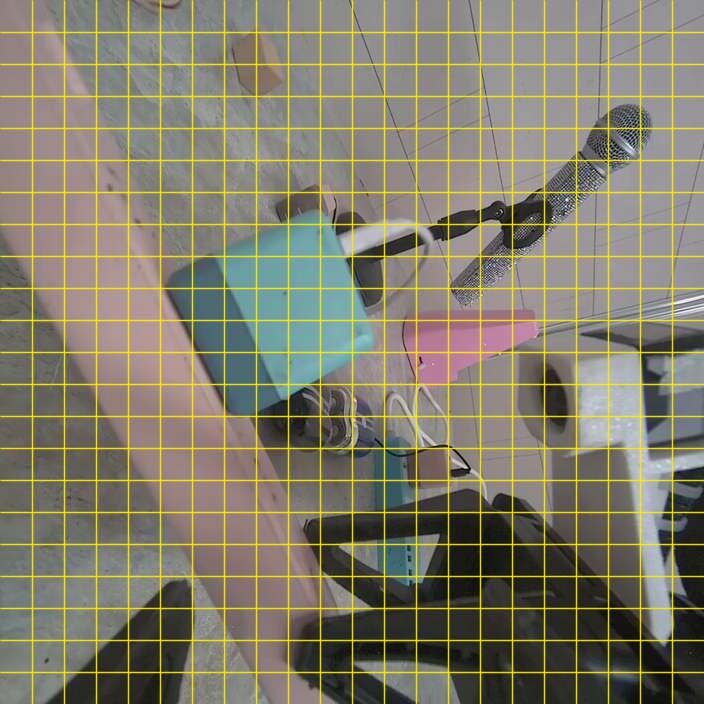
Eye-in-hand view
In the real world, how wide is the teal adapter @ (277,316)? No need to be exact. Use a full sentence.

In reality, the teal adapter @ (277,316) is 4 centimeters wide.

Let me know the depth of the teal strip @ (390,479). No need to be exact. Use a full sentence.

The picture puts the teal strip @ (390,479) at a depth of 42 centimeters.

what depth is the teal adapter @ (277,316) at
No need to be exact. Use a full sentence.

The camera sees the teal adapter @ (277,316) at a depth of 10 centimeters.

